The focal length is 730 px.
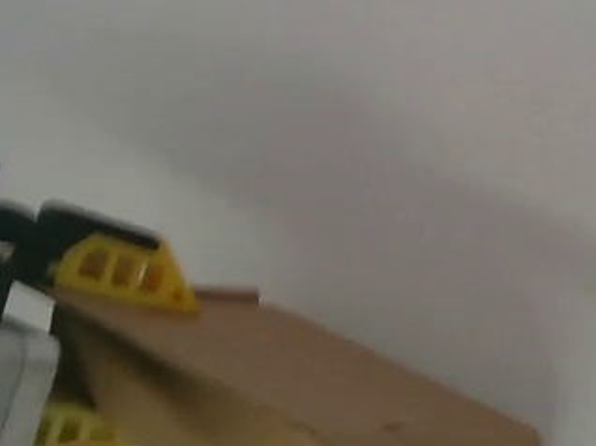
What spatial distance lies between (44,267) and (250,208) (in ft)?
0.521

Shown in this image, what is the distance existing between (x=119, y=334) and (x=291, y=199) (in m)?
0.178

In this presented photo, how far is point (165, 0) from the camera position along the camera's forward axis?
0.547m

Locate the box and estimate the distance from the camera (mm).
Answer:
(312, 443), 189 mm

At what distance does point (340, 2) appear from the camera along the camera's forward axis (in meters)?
0.441

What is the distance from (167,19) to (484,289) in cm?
33.0

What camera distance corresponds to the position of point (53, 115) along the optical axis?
22.53 inches

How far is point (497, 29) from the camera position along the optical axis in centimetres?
36.6

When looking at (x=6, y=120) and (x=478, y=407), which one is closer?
(x=478, y=407)

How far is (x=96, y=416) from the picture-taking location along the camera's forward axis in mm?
252

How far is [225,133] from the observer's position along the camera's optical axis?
0.455 metres

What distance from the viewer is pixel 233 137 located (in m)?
0.449

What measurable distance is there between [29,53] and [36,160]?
4.64 inches

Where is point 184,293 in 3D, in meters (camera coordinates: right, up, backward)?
(-0.043, -0.028, -0.300)

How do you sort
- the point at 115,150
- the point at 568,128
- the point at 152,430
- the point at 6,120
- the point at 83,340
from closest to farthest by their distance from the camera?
the point at 152,430 < the point at 83,340 < the point at 568,128 < the point at 115,150 < the point at 6,120

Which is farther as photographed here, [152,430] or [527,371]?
[527,371]

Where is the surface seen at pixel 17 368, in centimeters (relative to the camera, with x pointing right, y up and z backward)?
(-7.7, -4.0, -21.9)

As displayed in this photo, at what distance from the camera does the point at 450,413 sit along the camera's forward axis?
0.859 feet
